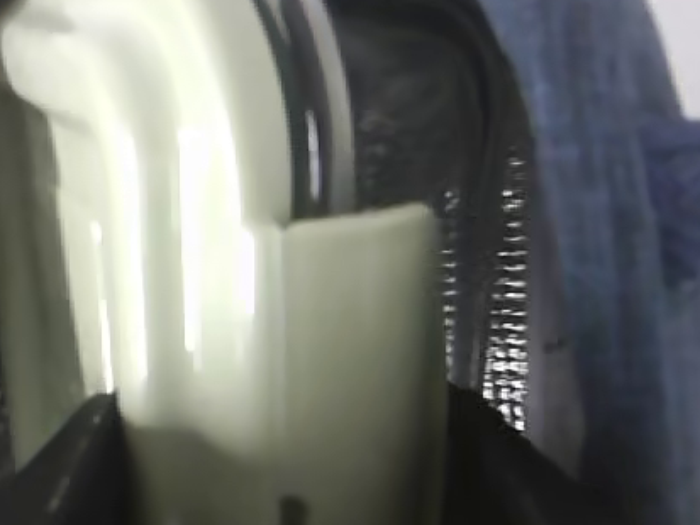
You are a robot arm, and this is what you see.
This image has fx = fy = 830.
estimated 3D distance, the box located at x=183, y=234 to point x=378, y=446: 0.029 m.
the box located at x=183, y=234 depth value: 0.083 m.
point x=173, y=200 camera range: 0.083 m.
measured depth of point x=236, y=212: 0.079 m.
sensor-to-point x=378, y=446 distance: 0.085 m.
